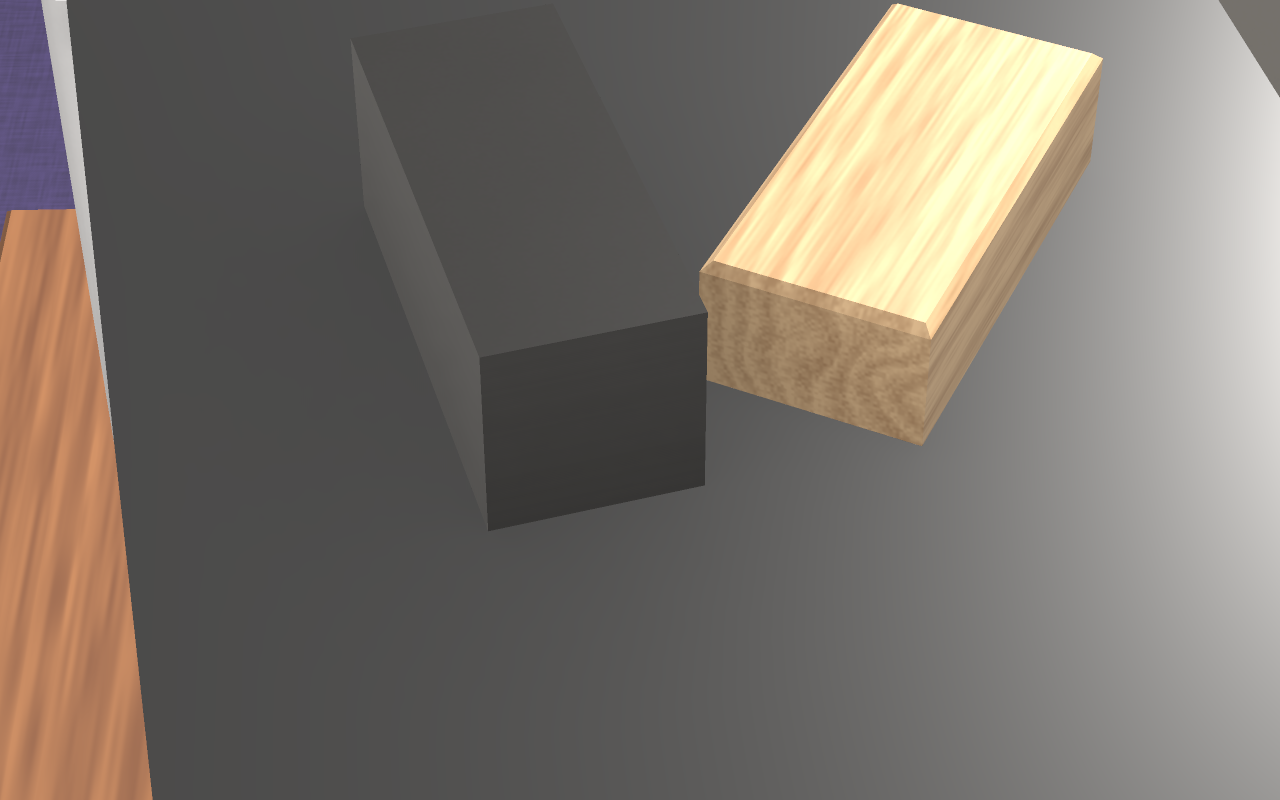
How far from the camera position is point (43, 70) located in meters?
2.141

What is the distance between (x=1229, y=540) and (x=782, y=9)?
0.141m

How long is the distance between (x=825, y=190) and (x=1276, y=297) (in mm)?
72

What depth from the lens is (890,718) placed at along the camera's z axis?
37.7 centimetres

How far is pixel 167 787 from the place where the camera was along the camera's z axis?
1.210 feet

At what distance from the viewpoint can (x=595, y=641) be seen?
38.8cm

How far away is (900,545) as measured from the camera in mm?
401

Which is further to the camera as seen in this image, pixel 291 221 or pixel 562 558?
pixel 291 221

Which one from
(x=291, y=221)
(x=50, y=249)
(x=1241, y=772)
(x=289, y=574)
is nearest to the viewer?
(x=1241, y=772)

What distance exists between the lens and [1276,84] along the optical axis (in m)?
0.611

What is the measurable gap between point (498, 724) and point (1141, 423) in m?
0.107

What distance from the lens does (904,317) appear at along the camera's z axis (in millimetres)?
402

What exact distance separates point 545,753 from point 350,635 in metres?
0.034

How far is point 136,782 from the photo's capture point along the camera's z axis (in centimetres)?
73.5

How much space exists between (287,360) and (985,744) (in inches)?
4.79

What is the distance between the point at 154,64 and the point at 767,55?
102 mm

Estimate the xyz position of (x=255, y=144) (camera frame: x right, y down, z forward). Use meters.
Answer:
(-0.062, -0.041, 0.470)

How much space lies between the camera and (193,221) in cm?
45.5

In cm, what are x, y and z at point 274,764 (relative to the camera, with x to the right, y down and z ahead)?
(-4.6, 4.6, 37.2)

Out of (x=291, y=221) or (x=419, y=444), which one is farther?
(x=291, y=221)

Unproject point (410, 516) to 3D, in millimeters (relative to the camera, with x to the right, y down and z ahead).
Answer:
(-32, 16, 405)

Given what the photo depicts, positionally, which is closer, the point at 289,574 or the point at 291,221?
the point at 289,574

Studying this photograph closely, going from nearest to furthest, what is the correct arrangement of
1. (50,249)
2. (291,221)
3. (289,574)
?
(289,574)
(291,221)
(50,249)
